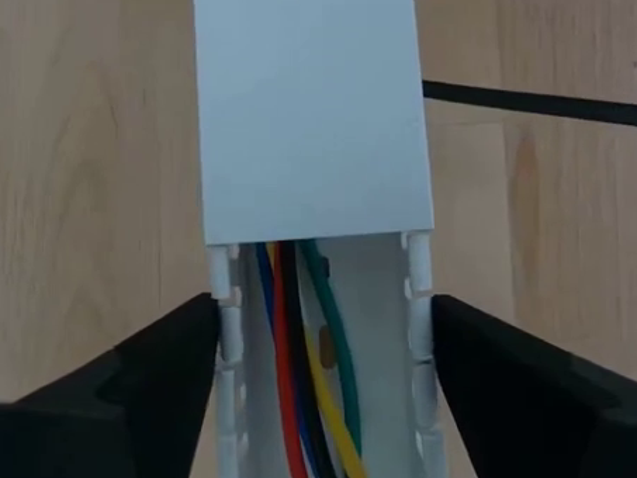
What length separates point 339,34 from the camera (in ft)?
0.324

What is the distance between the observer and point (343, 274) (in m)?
0.140

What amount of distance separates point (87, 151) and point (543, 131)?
0.513 ft

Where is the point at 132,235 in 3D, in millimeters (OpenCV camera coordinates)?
(-65, -1, 155)

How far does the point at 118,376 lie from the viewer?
0.064 metres

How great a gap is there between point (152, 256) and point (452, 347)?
0.105 metres

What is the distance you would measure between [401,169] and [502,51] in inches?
3.42

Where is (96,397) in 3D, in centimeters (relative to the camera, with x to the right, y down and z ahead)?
(-3.0, 2.1, 5.8)

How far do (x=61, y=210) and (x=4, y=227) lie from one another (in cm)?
2.3

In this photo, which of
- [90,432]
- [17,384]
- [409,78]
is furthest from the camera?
[17,384]

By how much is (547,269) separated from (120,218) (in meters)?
0.143

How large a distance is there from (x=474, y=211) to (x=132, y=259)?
0.381ft

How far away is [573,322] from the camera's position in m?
0.146

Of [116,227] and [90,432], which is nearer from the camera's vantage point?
[90,432]

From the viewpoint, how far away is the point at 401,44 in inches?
3.90

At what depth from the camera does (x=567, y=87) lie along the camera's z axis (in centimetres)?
15.5

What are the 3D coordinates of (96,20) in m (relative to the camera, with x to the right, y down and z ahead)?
(-0.083, -0.082, 0.163)

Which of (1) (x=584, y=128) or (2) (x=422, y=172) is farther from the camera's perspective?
(1) (x=584, y=128)

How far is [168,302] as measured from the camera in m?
0.152

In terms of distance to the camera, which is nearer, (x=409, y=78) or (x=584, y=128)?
(x=409, y=78)

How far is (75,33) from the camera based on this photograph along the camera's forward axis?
162 mm

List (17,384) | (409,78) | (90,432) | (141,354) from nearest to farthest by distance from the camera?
(90,432), (141,354), (409,78), (17,384)

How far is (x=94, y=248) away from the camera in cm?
15.5
